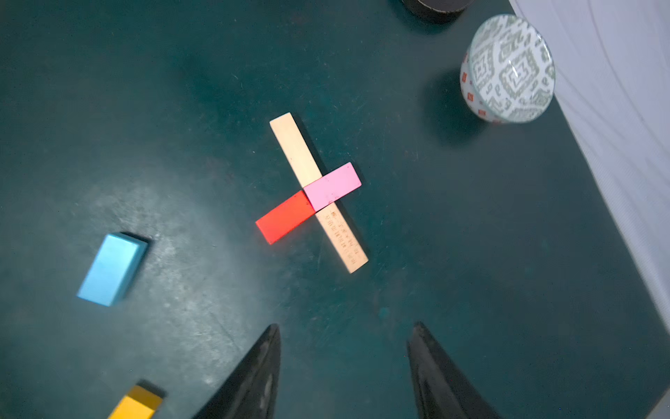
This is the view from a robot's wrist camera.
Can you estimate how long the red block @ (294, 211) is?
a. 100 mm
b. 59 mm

b

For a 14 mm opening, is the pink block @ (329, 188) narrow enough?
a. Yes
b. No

b

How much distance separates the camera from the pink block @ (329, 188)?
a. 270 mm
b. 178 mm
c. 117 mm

a

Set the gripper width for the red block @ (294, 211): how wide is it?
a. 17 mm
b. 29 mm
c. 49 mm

b

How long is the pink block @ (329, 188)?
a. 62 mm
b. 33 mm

a

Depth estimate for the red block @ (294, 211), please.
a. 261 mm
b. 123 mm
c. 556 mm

a

